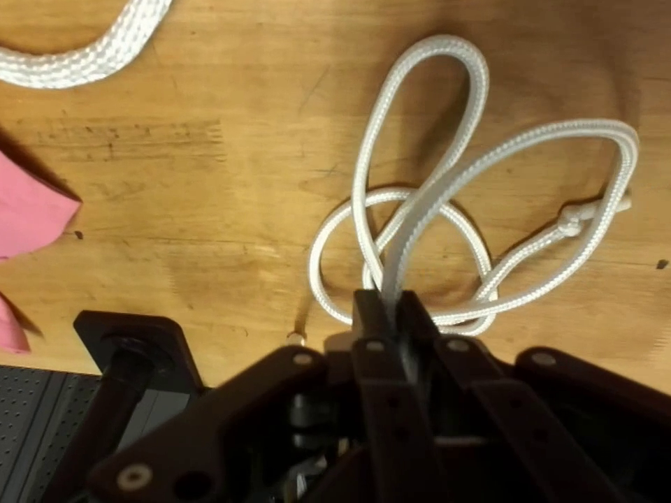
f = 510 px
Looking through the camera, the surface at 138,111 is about 0.23 m away.
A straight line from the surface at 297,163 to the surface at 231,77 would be 0.05 m long.
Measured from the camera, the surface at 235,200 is 0.25 m away.
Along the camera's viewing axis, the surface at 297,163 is 0.24 m out.
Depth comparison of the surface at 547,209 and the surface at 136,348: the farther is the surface at 136,348.
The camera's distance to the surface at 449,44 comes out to 0.19 m.
